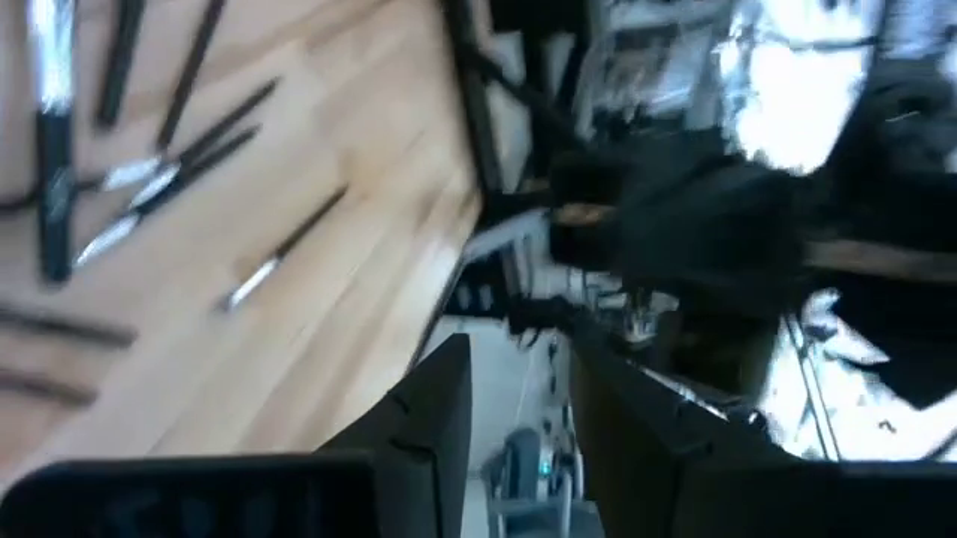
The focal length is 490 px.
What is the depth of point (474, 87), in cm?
62.8
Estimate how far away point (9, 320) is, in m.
0.185
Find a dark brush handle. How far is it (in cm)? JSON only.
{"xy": [54, 121], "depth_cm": 18.6}
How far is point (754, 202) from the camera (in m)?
0.173
